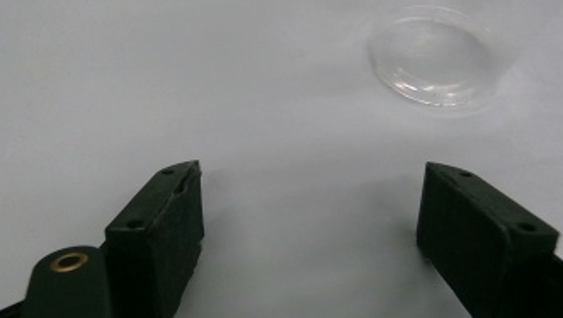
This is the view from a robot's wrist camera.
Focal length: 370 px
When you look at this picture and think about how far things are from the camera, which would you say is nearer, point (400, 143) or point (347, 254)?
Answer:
Point (347, 254)
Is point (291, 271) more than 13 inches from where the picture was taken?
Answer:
Nope
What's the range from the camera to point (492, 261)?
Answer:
3.2 inches
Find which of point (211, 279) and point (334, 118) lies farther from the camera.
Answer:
Point (334, 118)
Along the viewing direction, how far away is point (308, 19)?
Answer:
9.3 inches
